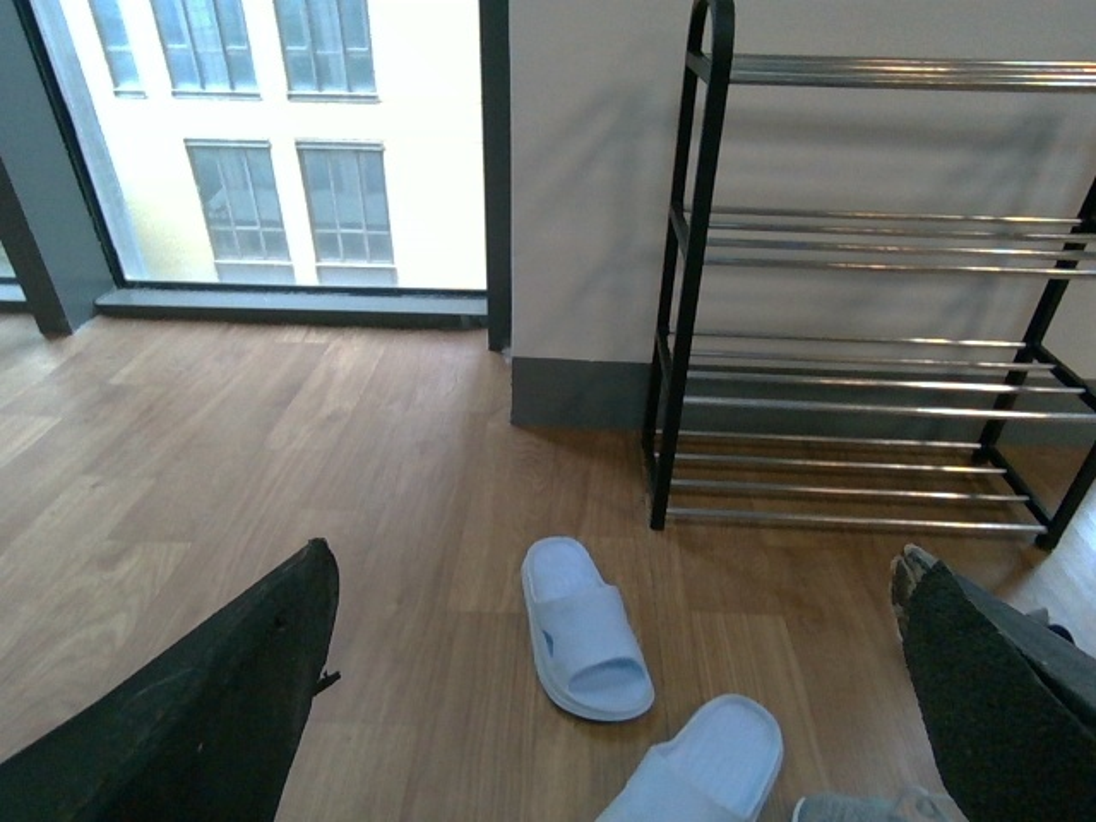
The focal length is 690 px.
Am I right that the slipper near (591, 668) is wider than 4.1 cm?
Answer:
Yes.
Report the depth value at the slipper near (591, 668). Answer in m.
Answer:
0.621 m.
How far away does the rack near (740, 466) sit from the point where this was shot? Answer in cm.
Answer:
93.1 cm.
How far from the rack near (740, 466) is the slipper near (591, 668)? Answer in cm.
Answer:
41.5 cm.
